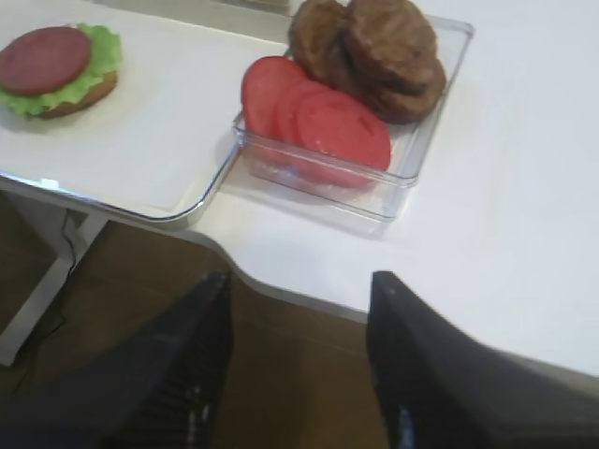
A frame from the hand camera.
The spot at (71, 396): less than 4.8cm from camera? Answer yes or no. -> no
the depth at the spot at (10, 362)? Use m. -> 1.023m
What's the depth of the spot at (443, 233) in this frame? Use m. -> 0.323m
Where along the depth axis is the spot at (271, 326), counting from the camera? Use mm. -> 1071mm
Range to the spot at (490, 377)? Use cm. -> 6.8cm
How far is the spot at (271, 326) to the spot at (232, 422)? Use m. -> 0.217m
